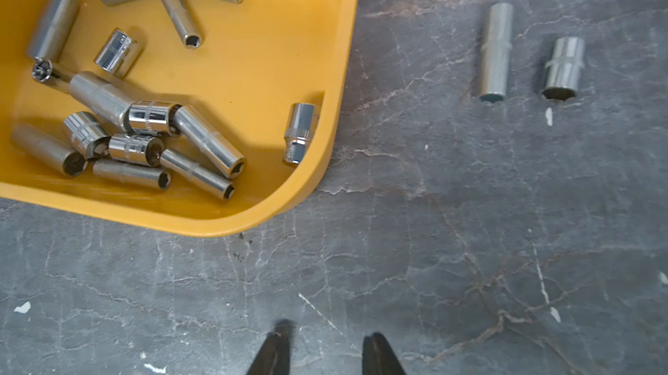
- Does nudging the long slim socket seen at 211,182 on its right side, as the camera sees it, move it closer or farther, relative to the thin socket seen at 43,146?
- Closer
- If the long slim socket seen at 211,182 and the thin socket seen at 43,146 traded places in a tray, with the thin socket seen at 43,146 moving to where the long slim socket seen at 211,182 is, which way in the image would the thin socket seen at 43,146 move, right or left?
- Right
